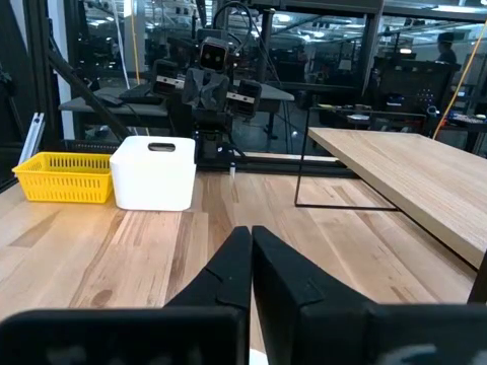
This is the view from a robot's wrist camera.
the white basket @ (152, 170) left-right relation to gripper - Left
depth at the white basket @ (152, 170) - 0.511 metres
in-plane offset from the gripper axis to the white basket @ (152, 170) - 0.118 metres to the left, 0.106 metres down
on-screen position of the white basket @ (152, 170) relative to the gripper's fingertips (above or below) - Above
